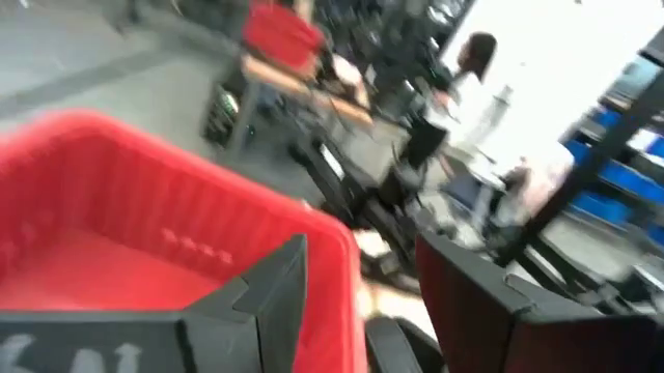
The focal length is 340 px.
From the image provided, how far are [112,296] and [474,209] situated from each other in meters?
2.286

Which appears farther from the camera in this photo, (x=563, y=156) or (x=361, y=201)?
(x=563, y=156)

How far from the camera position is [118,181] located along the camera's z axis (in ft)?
1.657

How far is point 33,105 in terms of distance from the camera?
2.175 metres

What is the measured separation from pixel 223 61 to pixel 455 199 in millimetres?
3485

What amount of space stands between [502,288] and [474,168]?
257.1 cm

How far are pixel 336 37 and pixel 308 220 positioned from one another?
230.4cm

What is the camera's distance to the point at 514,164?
2.325 m

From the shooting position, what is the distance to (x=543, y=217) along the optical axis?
2.252 feet

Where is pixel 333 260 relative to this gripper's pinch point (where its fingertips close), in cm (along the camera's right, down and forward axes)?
(-1.2, 9.3, 41.9)

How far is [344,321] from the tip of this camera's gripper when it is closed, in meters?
0.331

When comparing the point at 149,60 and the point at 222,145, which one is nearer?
the point at 222,145

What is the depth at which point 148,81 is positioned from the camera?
309.0cm

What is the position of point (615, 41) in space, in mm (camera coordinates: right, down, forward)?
(2486, -1307, 2942)

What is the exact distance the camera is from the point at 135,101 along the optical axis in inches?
107.74

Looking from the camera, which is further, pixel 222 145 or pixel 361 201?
pixel 222 145

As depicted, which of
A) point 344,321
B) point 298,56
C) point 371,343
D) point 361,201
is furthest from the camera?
point 298,56

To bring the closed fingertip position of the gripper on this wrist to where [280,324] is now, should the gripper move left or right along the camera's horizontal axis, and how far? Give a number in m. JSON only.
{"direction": "left", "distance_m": 0.021}

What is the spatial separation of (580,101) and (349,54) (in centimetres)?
235.3

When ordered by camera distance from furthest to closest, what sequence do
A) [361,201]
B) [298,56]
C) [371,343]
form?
[298,56] → [361,201] → [371,343]

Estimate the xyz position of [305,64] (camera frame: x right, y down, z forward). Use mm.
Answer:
(-188, -800, 2150)

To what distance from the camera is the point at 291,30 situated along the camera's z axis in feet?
6.717

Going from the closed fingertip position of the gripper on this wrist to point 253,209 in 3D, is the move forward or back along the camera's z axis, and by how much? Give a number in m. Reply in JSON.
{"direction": "forward", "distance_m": 0.414}

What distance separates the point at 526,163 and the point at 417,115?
2.564ft

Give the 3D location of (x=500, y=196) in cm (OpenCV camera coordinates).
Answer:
(118.1, 5.0, 238.4)

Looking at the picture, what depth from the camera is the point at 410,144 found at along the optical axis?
2381 mm

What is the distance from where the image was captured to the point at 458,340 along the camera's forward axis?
8.0 cm
